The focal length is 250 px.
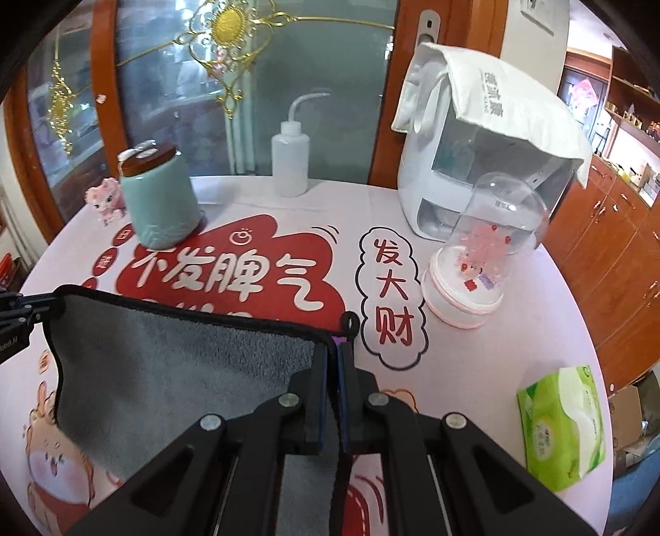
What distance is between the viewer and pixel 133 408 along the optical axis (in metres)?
0.157

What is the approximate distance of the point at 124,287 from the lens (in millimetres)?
264

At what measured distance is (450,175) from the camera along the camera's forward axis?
27.6 centimetres

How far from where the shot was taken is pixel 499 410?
0.204m

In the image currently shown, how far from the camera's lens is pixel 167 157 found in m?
0.242

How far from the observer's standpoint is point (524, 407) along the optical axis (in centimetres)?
19.2

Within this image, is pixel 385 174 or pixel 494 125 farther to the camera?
pixel 385 174

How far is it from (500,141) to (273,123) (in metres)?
0.413

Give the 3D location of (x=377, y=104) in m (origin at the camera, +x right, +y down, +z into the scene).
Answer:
(0.087, -0.336, 0.382)

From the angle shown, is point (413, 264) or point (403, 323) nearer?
point (403, 323)

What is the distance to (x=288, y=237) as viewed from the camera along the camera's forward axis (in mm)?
347

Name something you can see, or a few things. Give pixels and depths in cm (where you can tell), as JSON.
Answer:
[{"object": "white appliance", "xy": [474, 148], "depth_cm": 25.3}, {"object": "glass dome", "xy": [483, 263]}, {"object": "green tissue pack", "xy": [561, 425]}, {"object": "squeeze bottle", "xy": [291, 158], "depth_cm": 36.9}]

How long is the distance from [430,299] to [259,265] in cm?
21.4

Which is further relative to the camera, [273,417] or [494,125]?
[494,125]

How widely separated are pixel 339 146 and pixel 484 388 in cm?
48.5

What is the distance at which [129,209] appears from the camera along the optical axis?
26.0 cm

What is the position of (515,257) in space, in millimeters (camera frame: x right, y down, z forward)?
(201, -28, 220)

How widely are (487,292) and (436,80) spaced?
252mm
